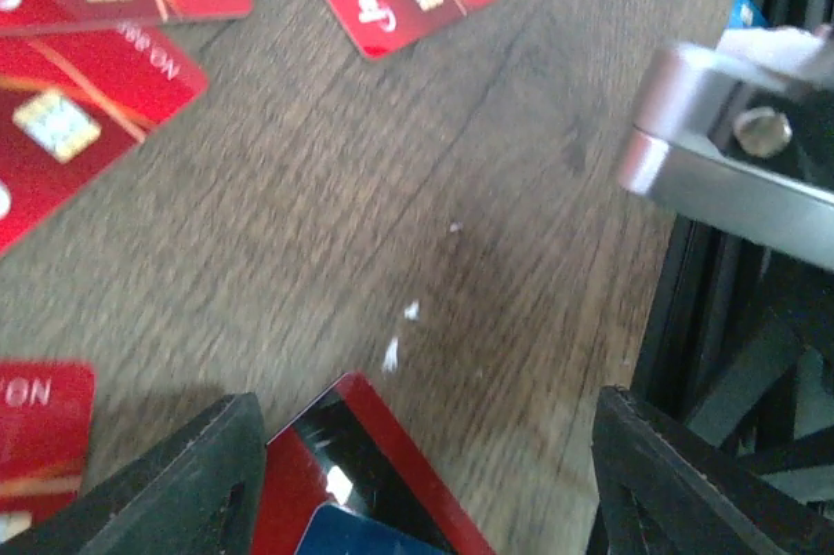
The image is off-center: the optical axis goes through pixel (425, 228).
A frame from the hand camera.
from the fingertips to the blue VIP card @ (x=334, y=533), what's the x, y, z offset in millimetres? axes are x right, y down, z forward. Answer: (-18, 24, 7)
